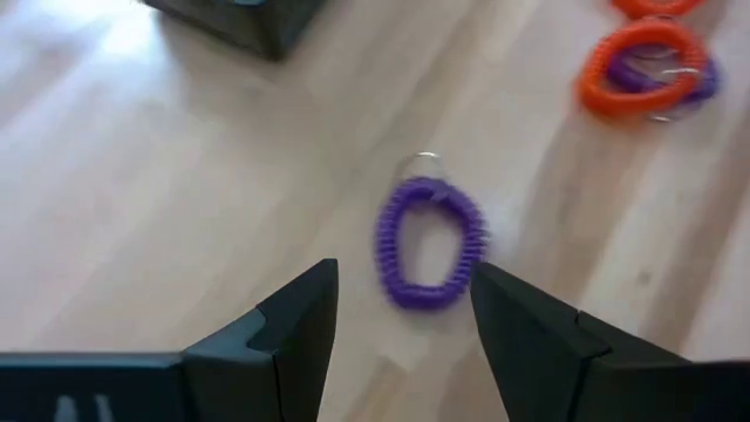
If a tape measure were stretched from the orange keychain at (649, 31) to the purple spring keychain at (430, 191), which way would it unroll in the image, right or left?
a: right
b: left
b
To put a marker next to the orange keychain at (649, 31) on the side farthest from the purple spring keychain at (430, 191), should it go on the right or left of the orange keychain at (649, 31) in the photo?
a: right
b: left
a
